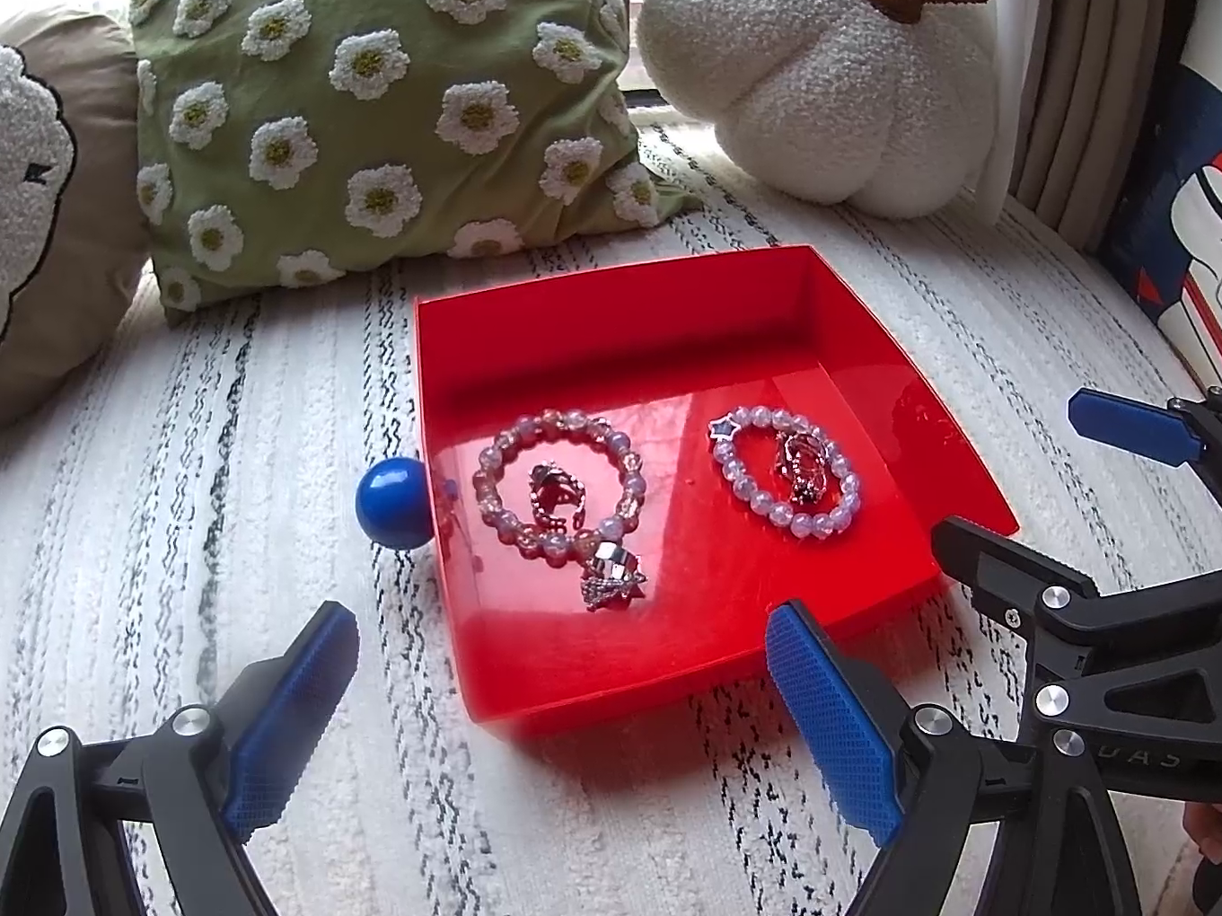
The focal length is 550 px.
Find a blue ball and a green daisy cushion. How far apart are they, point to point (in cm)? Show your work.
Blue ball: at (394, 505), depth ≈ 18.3 cm
Green daisy cushion: at (379, 55), depth ≈ 24.0 cm
Difference in the image plane ≈ 24.7 cm
Depth difference = 24.0 - 18.3 = 5.7 cm
Straight-line distance = sqrt(difference in the image plane^2 + depth difference^2) = sqrt(24.7^2 + 5.7^2) = 25.3 cm
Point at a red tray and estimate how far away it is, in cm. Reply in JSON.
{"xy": [658, 347], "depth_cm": 27.1}
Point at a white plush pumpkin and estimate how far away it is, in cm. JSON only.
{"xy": [804, 19], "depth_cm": 25.6}
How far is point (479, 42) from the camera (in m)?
0.25
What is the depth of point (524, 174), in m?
0.30
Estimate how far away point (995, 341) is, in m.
0.28
